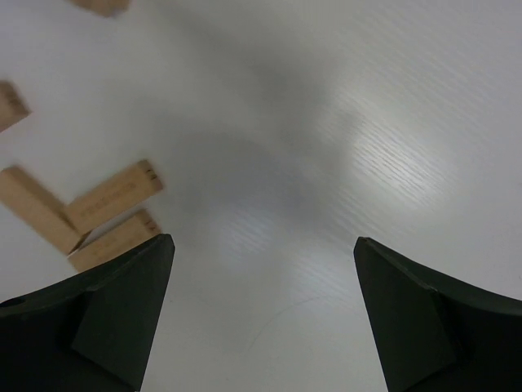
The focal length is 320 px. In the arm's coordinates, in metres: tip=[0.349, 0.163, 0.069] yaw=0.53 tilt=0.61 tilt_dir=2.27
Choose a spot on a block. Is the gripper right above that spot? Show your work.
Block: pixel (134, 184)
Where the gripper would land: (275, 201)
Offset right in the image ≈ -0.097 m
Offset up in the image ≈ 0.014 m
Image right, in the arm's axes = (cos(yaw), sin(yaw)) = (cos(0.53), sin(0.53)) = (0.863, 0.506)
Image up, in the arm's axes = (-sin(yaw), cos(yaw)) = (-0.506, 0.863)
Move = offset right * image right + offset up * image up = -0.097 * (0.863, 0.506) + 0.014 * (-0.506, 0.863) = (-0.091, -0.037) m
Target = tip + move = (0.349, 0.163) + (-0.091, -0.037) = (0.258, 0.126) m
Length of the move = sqrt((-0.091)^2 + (-0.037)^2) = 0.098 m
Lined up (within 0.02 m)? 0.098 >= 0.02, so no
